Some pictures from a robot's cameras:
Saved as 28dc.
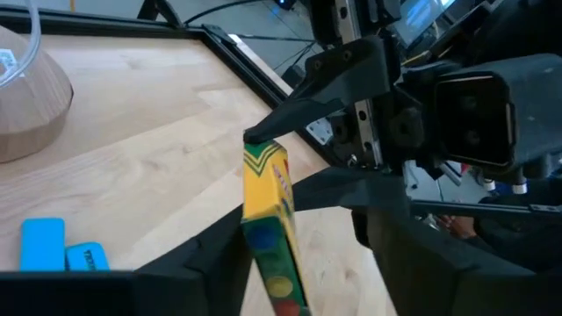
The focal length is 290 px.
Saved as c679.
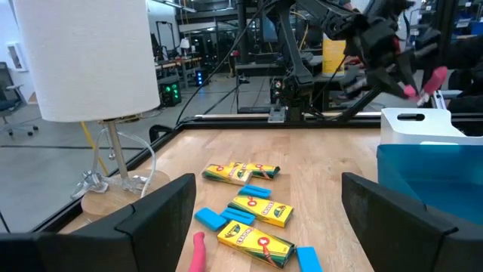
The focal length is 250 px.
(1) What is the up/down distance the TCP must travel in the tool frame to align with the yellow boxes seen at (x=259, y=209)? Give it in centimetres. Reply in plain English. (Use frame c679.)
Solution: Target offset 17.5 centimeters down.
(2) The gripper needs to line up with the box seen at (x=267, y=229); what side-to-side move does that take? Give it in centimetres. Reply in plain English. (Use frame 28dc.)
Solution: Just about 1.4 centimeters left.
